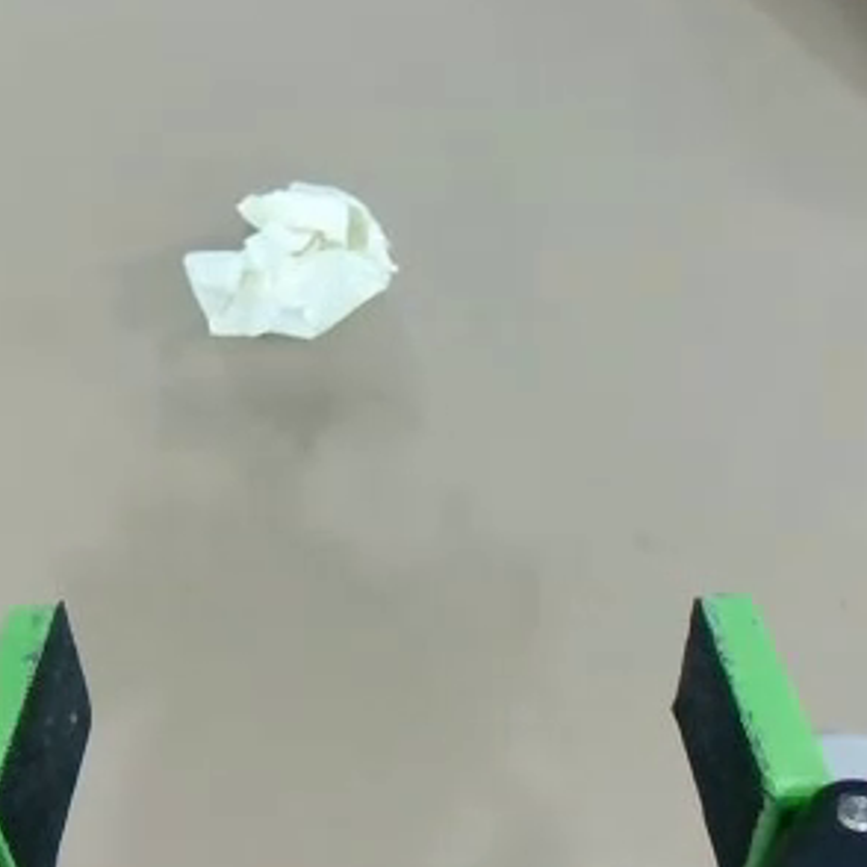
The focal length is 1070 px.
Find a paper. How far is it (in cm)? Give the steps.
Position in the image: (317, 260)
Opposite edges: (201, 303), (375, 224)
Size in pixels = √((375 - 201)² + (303 - 224)²) = 191 px
Actual size ≈ 6.4 cm
Distance from the camera = focal length × actual size / size in pixels = 1070 × 6.4 / 191 = 35.9 cm
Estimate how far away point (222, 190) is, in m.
0.382
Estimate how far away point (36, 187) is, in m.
0.372
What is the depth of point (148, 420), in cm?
36.4
